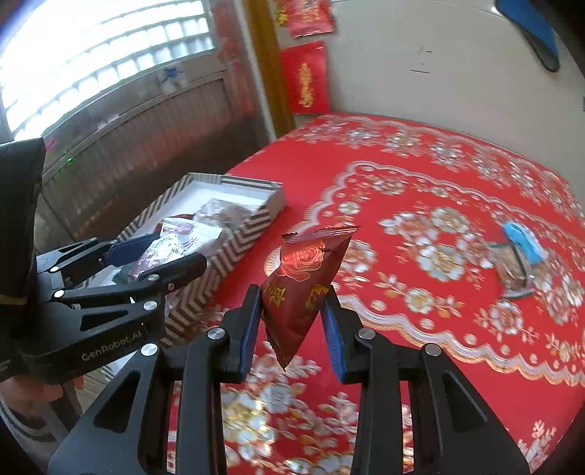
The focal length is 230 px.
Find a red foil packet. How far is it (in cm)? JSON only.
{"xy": [295, 291], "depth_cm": 9.5}
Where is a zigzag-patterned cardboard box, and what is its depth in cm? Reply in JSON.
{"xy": [246, 238], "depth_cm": 26.6}
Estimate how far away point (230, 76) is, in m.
0.558
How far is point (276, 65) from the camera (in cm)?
60.9
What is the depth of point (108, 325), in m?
0.070
